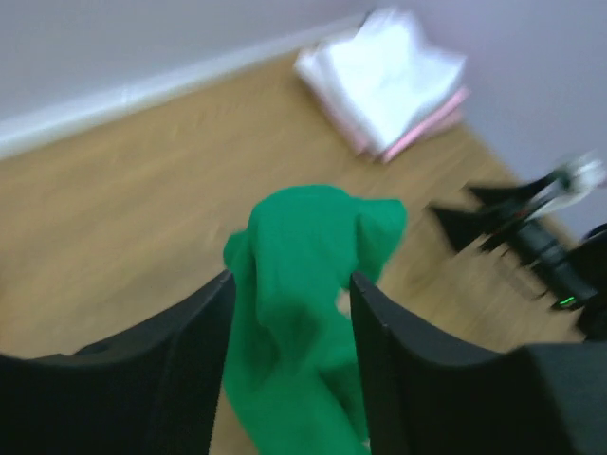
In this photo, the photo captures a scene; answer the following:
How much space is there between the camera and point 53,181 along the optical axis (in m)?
0.45

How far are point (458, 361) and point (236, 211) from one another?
18.42 inches

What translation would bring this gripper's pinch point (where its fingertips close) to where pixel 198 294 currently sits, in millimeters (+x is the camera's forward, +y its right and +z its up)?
(-33, -27, -1)

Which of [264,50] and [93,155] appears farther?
[264,50]

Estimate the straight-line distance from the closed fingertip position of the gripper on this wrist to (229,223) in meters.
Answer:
0.36

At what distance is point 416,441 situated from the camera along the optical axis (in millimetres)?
67

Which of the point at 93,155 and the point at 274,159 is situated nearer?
the point at 93,155

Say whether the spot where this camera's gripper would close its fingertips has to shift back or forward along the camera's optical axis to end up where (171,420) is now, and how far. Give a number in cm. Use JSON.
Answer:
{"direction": "back", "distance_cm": 6.9}

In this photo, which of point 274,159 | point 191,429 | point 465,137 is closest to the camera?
point 191,429

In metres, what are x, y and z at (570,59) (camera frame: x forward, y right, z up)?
(0.594, 0.428, 0.280)

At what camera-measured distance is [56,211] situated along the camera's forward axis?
0.44 m

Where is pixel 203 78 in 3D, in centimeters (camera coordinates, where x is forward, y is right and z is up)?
(59.2, -16.4, 24.7)

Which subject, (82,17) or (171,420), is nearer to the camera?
(171,420)

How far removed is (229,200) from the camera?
20.25 inches

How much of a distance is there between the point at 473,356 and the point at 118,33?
55.6 centimetres

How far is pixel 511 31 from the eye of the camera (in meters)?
0.64

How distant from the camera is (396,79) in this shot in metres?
0.61

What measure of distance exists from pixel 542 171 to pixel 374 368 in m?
0.77

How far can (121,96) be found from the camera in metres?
0.53

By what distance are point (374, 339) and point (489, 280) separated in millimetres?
570

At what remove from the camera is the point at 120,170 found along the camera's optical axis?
486 millimetres

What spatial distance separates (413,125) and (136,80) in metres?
0.44

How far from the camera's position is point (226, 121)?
1.867 feet

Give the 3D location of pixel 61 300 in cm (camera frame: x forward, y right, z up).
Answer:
(40.3, -26.8, -7.5)

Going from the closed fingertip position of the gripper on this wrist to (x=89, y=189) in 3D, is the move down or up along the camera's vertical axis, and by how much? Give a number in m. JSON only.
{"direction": "up", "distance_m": 0.073}

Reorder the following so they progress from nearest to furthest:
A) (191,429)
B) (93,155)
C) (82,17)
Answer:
1. (191,429)
2. (82,17)
3. (93,155)

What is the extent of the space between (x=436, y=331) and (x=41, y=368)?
75mm
